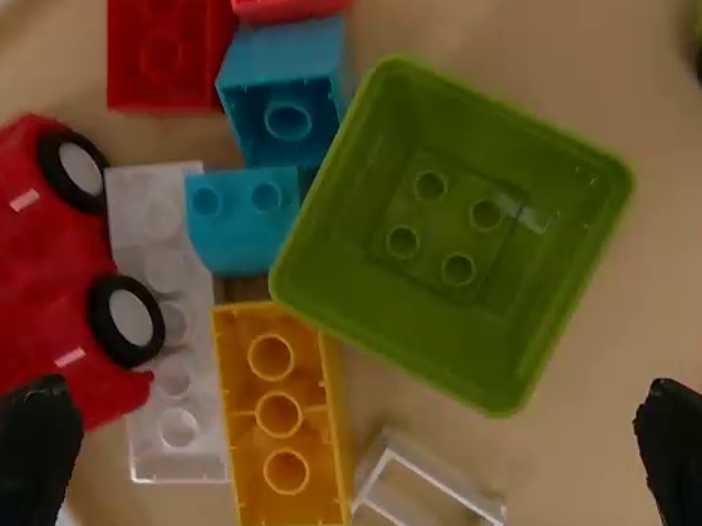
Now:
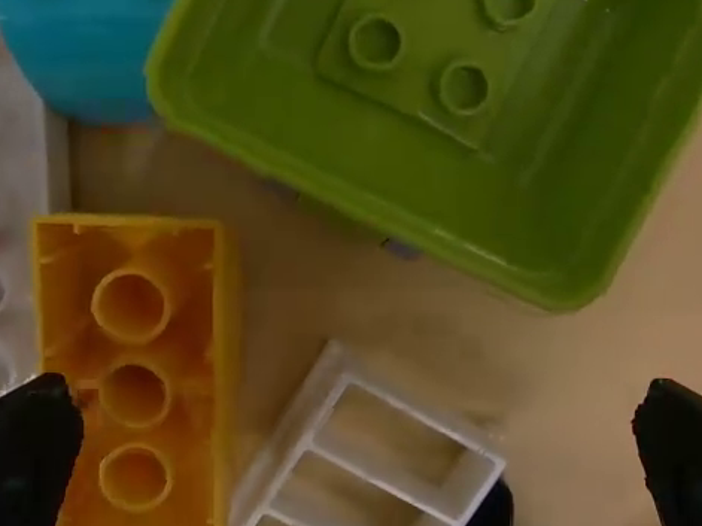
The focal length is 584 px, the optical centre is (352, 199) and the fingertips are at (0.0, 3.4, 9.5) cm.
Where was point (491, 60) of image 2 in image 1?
[474, 252]
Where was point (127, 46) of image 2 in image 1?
[257, 244]
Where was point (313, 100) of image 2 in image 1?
[364, 278]
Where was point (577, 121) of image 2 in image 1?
[533, 291]
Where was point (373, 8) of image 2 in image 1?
[400, 221]
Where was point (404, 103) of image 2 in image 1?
[421, 276]
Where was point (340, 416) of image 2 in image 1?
[387, 482]
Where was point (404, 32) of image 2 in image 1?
[419, 235]
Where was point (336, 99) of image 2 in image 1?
[377, 271]
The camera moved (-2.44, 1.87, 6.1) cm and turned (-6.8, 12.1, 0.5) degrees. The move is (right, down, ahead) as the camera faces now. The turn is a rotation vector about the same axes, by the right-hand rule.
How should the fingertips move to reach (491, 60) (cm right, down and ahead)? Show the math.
Match in image 1: (474, 252)
Lens distortion: small
Corrected for the turn = (474, 252) rotated by (6.8, -12.1, -0.5) degrees = (349, 181)
Parallax in x = 349 - 491 = -142 px
Pixels from centre = 349 - 352 = -3 px
Depth = (focal length * move right - pixels from centre * move ahead) / parallax = (584 * (-2.44) - (-3) * 6.1) / (-142) = (-1424.96 - (-18.3)) / (-142) = -1406.66 / (-142) = 9.9 cm
Right of the camera = (x - centre x) * depth / focal length = (491 - 352) * 9.9 / 584 = 2.4 cm
Down from the camera = (y - centre y) * depth / focal length = (60 - 199) * 9.9 / 584 = -2.4 cm
From the fingertips = (right, down, depth) - fingertips = (2.4, -2.4, 9.9) - (0.0, 3.4, 9.5) = (2.4, -5.8, 0.4) cm
Between the fingers? no
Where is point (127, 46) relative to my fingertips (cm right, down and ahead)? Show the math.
Match in image 1: (257, 244)
Lens distortion: small
Corrected for the turn = (257, 244) rotated by (6.8, -12.1, -0.5) degrees = (124, 176)
Parallax in y = 176 - 46 = 130 px
Pixels from centre = 176 - 199 = -23 px
Depth = (focal length * move down - pixels from centre * move ahead) / parallax = (584 * 1.87 - (-23) * 6.1) / 130 = (1092.08 - (-140.3)) / 130 = 1232.38 / 130 = 9.5 cm
Right of the camera = (x - centre x) * depth / focal length = (127 - 352) * 9.5 / 584 = -3.7 cm
Down from the camera = (y - centre y) * depth / focal length = (46 - 199) * 9.5 / 584 = -2.5 cm
From the fingertips = (right, down, depth) - fingertips = (-3.7, -2.5, 9.5) - (0.0, 3.4, 9.5) = (-3.7, -5.9, 0.0) cm
Between the fingers? no
